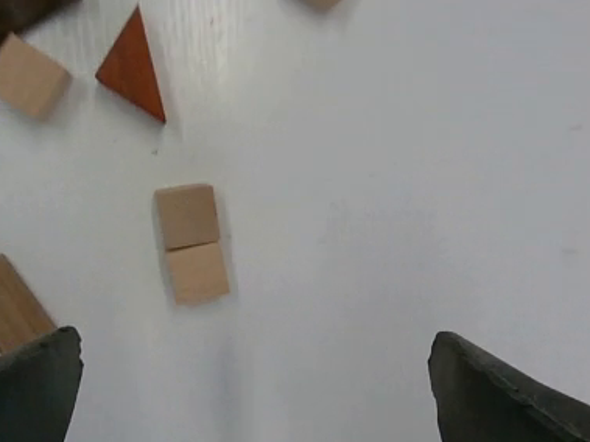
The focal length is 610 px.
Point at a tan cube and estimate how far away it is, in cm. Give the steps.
Position in the image: (22, 77)
Edge pixels: (9, 105), (42, 54)
Size in the image = √((42 - 9)² + (105 - 54)²) = 61 px
True size ≈ 2.9 cm
Depth = focal length × true size / size in the image = 610 × 2.9 / 61 = 29.0 cm
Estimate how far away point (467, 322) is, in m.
0.40
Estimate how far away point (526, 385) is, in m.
0.11
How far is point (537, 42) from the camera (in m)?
0.38
